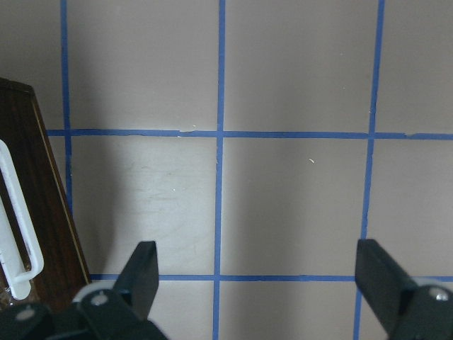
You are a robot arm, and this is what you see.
[request] What is the Euclidean distance from the gripper fingertips to the white bar handle at pixel (18,278) (inches)?
[reply] 12.7
